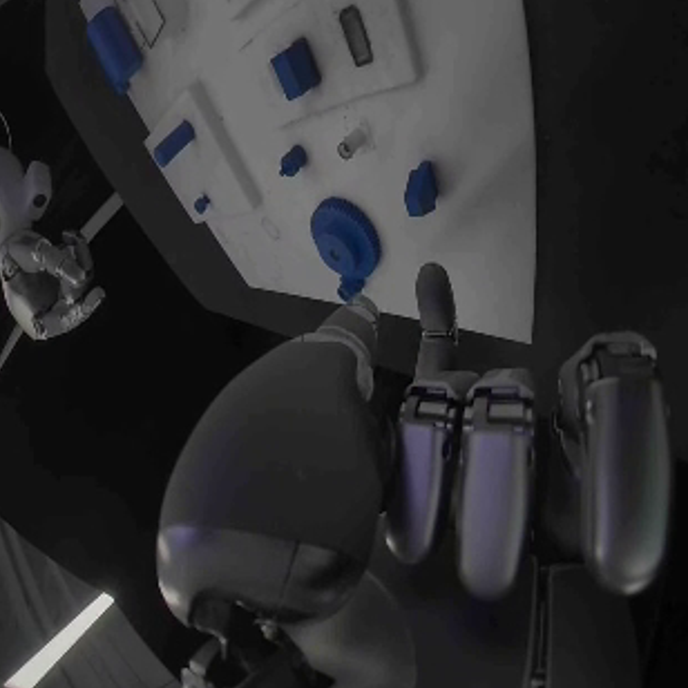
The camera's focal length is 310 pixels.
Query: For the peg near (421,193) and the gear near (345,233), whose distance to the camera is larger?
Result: The gear is the more distant one.
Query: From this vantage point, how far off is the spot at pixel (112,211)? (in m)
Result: Its depth is about 1.085 m.
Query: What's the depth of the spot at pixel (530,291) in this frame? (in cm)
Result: The depth is 17.2 cm.
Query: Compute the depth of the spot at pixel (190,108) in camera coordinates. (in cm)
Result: Maybe 20.9 cm.
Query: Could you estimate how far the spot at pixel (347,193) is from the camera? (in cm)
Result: Estimated at 20.8 cm.
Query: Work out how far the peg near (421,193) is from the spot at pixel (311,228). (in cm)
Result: Roughly 11.4 cm in a straight line.
